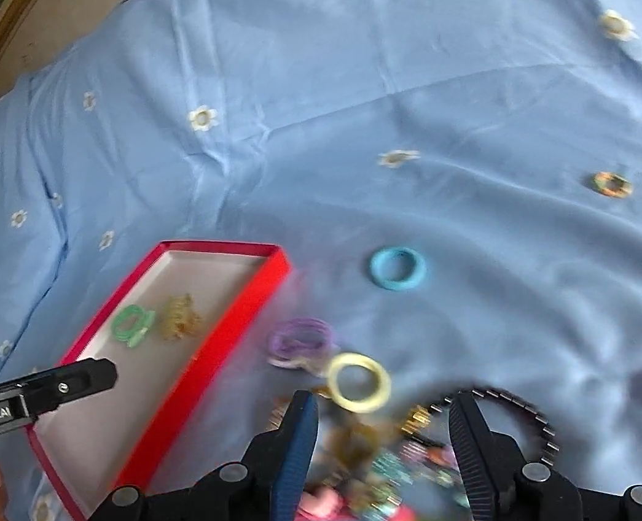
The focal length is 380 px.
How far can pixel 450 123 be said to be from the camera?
0.39 m

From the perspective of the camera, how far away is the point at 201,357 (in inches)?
10.40

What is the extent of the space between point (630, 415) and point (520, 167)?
24.6cm

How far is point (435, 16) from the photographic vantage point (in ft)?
1.33

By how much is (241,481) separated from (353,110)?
0.47 m

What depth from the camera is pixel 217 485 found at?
0.07 metres

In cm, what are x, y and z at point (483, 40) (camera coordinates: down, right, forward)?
(-28.1, 18.6, 38.0)

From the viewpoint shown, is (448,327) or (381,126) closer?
(448,327)

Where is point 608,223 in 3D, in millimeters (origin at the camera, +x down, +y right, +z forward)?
(-31, 189, 199)

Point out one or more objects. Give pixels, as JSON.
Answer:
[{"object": "dark bead bracelet", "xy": [525, 415]}, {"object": "yellow ring", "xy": [358, 382]}, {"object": "purple hair tie", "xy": [300, 342]}, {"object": "small multicoloured ring", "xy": [610, 184]}, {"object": "blue hair tie", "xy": [397, 269]}]

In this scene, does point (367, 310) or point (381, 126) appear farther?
point (381, 126)

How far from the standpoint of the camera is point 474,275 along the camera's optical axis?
0.746 ft

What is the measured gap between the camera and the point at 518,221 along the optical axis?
24.6cm

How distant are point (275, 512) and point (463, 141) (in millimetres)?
383

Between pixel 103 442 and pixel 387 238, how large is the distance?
0.999ft

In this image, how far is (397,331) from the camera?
23.1cm

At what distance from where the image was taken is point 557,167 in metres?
0.28

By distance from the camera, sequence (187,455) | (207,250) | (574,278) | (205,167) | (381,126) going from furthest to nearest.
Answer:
(205,167) > (381,126) > (207,250) > (187,455) > (574,278)
